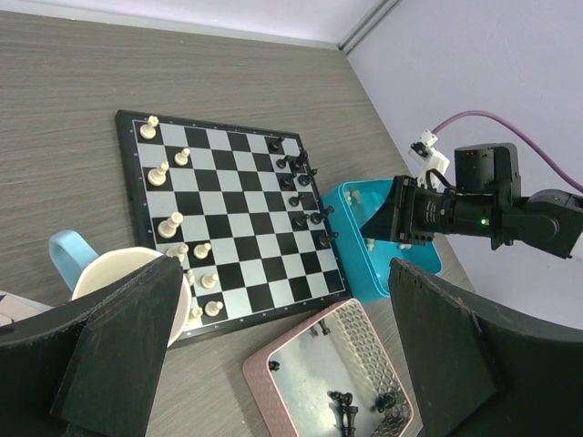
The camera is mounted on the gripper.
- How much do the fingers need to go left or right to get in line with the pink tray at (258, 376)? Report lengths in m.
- left by 0.033 m
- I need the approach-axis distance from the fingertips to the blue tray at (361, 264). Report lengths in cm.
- 20.2 cm
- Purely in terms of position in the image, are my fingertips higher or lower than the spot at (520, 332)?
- higher
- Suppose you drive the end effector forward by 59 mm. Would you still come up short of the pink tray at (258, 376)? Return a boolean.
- false
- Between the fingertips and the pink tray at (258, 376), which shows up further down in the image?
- the pink tray at (258, 376)
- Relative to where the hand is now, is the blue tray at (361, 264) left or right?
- right
